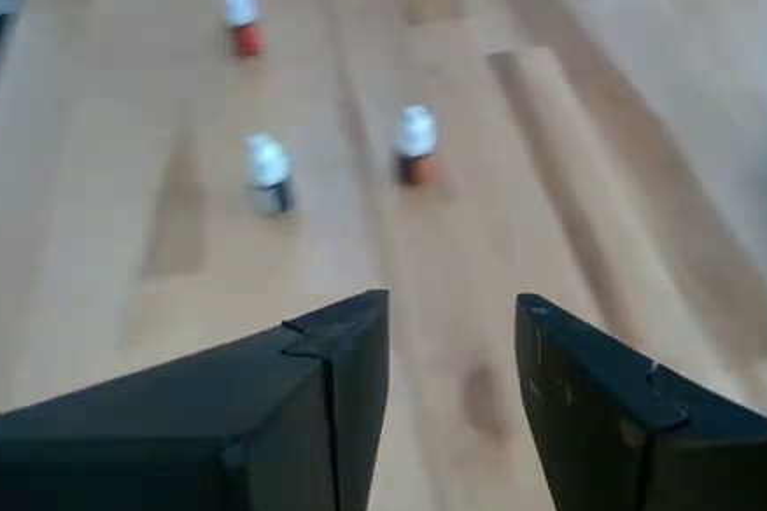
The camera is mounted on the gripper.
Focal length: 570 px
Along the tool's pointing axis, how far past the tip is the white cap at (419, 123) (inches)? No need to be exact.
About 7 inches
